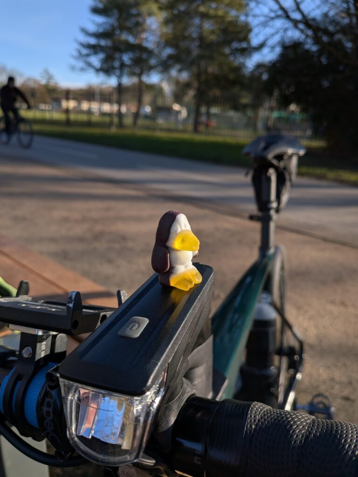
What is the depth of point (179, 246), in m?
0.171
